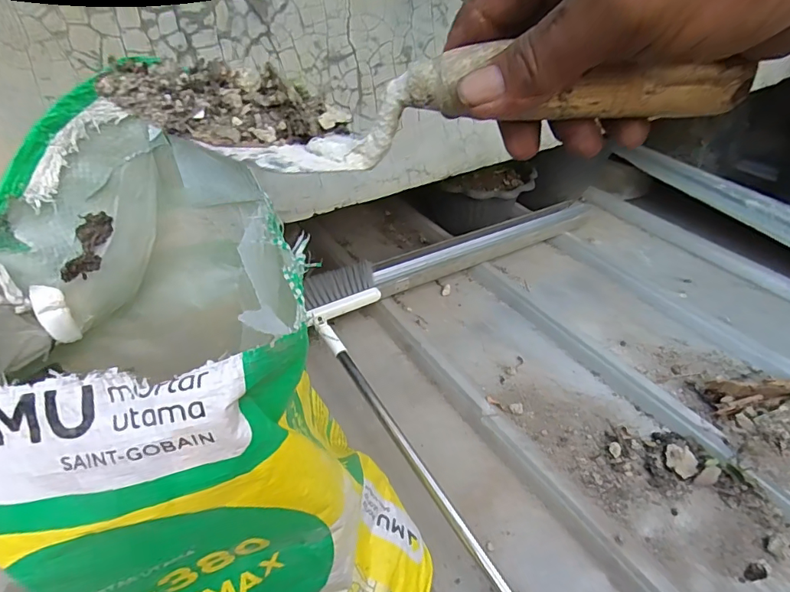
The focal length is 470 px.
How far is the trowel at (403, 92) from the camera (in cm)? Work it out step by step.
Endpoints: (104, 105), (755, 76)
Physical span ~ 30.3 cm
Apparent span = sqrt((755 - 104)**2 + (105 - 76)**2) = 652 px
Distance = focal length * physical span / apparent span = 470 * 30.3 / 652 = 21.8 cm
